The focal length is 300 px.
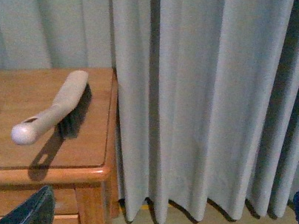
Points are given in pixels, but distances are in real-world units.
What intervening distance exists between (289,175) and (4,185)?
2.806ft

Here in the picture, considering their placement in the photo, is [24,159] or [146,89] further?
[146,89]

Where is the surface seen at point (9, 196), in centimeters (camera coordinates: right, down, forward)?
(-20.3, 12.2, 41.7)

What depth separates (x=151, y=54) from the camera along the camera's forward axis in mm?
744

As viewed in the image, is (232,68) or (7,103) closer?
(7,103)

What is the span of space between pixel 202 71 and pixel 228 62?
0.085m

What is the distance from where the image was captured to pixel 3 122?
0.505m

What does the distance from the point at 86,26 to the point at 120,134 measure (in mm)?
296

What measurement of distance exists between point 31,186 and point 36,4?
0.451 metres

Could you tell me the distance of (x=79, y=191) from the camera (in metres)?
0.430

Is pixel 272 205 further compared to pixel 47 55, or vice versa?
pixel 272 205

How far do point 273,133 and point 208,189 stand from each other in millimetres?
324

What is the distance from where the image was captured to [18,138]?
12.96 inches

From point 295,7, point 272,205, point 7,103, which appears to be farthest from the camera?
point 272,205

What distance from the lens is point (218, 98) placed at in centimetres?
77.3

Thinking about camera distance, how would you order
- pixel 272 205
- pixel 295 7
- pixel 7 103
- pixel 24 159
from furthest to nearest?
1. pixel 272 205
2. pixel 295 7
3. pixel 7 103
4. pixel 24 159

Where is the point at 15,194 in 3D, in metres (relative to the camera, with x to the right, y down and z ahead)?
(-0.193, 0.120, 0.416)

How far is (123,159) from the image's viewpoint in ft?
2.699

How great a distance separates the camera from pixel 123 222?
110.1 cm

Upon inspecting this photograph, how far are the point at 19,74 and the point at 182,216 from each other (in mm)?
792

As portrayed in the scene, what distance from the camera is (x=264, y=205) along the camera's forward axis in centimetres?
103.5

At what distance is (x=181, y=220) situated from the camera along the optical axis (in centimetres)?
111.5

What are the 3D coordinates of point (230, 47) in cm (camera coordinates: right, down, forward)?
(18.9, -15.1, 70.5)
